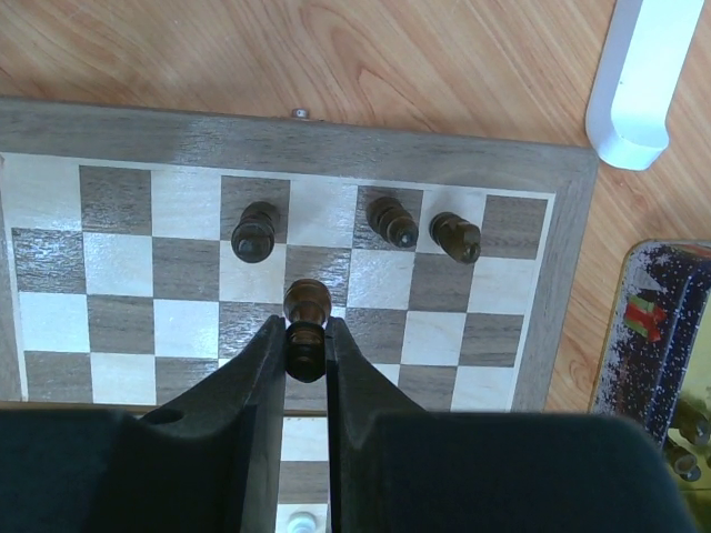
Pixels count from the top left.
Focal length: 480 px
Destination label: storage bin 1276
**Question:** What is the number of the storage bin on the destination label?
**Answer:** Bin 1276

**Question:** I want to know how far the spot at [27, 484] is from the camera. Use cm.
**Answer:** 2.9 cm

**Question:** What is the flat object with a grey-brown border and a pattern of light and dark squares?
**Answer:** It is a chessboard.

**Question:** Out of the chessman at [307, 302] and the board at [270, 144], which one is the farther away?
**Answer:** The board

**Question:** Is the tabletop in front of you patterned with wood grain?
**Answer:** Yes, the tabletop has a wood-grain pattern.

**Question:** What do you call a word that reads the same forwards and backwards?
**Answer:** A palindrome

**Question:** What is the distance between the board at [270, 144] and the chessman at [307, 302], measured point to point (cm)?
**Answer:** 8.2 cm

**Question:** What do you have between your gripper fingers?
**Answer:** A dark brown chess piece is between my gripper fingers.

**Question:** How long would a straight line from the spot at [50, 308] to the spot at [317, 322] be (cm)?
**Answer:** 14.3 cm

